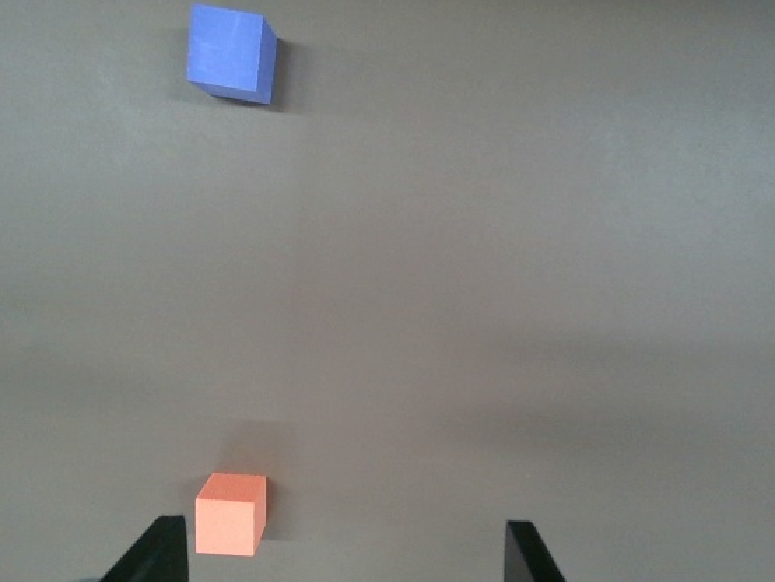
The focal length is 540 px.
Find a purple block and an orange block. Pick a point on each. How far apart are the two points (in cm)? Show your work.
Purple block: at (231, 52), depth: about 45.1 cm
Orange block: at (231, 515), depth: about 54.8 cm
Gap in the image plane: about 42.2 cm
Depth gap = 54.8 - 45.1 = 9.7 cm
Total distance = sqrt(gap in the image plane^2 + depth gap^2) = sqrt(42.2^2 + 9.7^2) = 43.3 cm
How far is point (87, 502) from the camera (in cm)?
60.8
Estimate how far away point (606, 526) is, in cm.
61.9
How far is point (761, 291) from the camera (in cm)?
55.9
